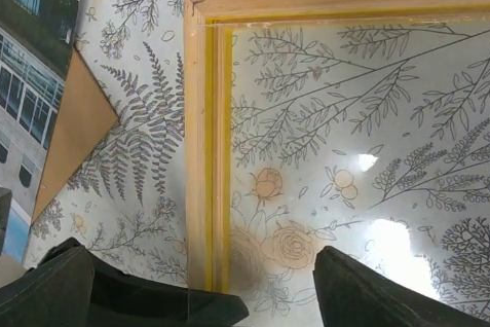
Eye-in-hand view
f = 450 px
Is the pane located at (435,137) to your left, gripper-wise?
Nope

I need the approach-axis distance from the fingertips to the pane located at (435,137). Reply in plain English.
The forward distance from the fingertips along the gripper's pointing direction to the pane located at (435,137) is 0.070 meters.

